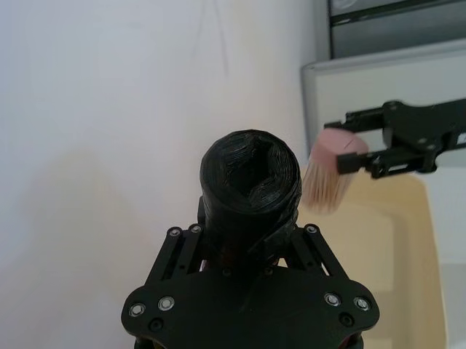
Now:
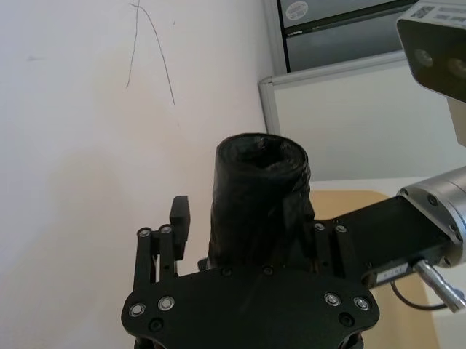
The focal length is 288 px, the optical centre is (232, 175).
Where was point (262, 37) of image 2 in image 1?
[308, 24]
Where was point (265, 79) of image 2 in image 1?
[307, 65]
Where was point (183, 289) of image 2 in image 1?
on the gripper
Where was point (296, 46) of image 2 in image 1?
[342, 34]
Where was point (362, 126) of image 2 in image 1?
hidden
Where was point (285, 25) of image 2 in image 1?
[333, 14]
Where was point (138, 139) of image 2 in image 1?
[198, 100]
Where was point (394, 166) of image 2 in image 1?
hidden
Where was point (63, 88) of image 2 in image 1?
[152, 51]
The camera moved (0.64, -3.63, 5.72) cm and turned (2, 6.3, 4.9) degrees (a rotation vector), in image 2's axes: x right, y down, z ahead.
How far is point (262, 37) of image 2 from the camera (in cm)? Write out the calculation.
Match in image 1: (308, 24)
Lens distortion: small
Corrected for the turn = (308, 24) rotated by (-2, -6.3, -4.9) degrees = (262, 35)
Disparity in y = 35 - 37 = -2 px, too small to triangulate
Depth by eye ~ 85.3 cm
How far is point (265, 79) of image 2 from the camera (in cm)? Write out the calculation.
Match in image 1: (307, 65)
Lens distortion: small
Corrected for the turn = (307, 65) rotated by (-2, -6.3, -4.9) degrees = (264, 74)
Disparity in y = 74 - 79 = -5 px, too small to triangulate
Depth by eye ~ 75.5 cm
